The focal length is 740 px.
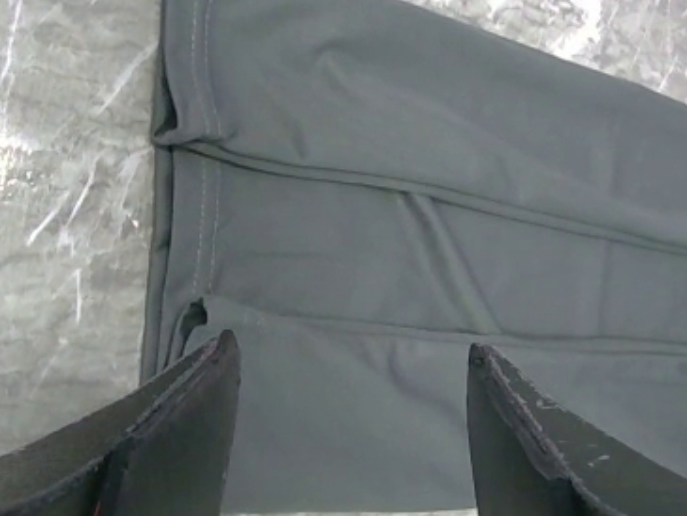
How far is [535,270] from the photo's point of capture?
0.391m

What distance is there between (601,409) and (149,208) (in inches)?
10.93

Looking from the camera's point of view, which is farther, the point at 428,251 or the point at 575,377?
the point at 575,377

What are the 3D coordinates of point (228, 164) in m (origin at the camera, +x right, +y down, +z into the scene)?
(-0.047, -0.038, 0.309)

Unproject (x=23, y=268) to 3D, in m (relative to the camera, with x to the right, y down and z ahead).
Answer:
(-0.116, 0.004, 0.274)

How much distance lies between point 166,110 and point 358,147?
8.6cm

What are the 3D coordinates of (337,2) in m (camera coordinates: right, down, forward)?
(-0.002, -0.111, 0.324)

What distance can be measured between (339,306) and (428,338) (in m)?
0.048

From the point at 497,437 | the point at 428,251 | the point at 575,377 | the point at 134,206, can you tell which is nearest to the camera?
the point at 497,437

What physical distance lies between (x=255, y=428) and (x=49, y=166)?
132 mm

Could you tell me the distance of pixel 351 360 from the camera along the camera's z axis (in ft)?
1.086

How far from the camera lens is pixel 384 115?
338 mm

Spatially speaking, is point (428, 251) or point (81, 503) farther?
point (428, 251)

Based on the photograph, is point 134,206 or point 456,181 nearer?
point 134,206

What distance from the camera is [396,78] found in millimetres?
343

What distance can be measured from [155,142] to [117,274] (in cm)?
5.4

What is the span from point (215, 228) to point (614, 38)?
0.268 m

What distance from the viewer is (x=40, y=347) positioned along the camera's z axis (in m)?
0.277

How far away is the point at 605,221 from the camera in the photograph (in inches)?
16.15

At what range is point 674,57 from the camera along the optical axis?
17.76 inches

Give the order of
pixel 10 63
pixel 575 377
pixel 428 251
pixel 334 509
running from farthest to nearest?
1. pixel 575 377
2. pixel 428 251
3. pixel 334 509
4. pixel 10 63

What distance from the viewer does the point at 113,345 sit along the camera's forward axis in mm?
290

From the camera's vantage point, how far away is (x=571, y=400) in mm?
404
